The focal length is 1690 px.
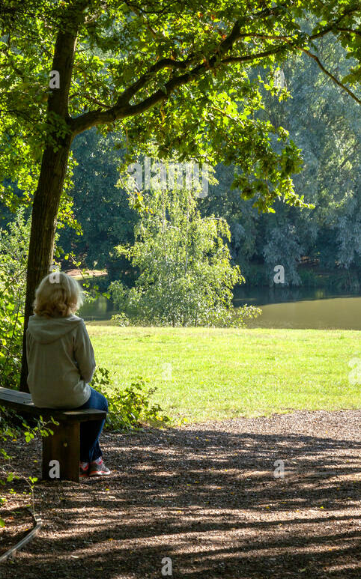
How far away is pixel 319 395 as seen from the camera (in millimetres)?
27781

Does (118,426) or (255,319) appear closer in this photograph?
(118,426)

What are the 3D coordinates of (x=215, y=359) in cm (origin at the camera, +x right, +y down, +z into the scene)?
(72, 144, 3526)

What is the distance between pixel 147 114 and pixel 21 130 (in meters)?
5.17

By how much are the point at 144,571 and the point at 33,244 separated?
10423 millimetres

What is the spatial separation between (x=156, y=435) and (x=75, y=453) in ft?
21.5

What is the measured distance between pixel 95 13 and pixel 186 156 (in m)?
5.13

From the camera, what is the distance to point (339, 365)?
3410cm

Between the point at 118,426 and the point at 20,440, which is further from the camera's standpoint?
the point at 118,426

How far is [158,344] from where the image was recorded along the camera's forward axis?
40.5 metres

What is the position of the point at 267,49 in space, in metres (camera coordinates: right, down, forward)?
(0.98, -2.71, 19.05)

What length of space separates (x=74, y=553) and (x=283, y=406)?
51.5 feet

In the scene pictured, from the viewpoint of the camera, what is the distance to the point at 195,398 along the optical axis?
1042 inches

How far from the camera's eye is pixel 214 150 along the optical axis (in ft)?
73.0

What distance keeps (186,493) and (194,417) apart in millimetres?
9297

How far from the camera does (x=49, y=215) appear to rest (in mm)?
19346

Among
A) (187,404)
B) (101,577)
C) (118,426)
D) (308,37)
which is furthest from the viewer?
(187,404)

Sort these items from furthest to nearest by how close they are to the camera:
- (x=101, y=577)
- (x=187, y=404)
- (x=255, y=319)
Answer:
1. (x=255, y=319)
2. (x=187, y=404)
3. (x=101, y=577)

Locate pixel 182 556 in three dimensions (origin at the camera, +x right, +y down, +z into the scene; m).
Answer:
(0.01, 1.59, 10.16)

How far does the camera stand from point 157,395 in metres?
27.0

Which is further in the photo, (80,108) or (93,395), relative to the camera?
(80,108)

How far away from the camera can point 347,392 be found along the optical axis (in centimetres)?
2855

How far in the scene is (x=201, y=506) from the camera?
42.9ft
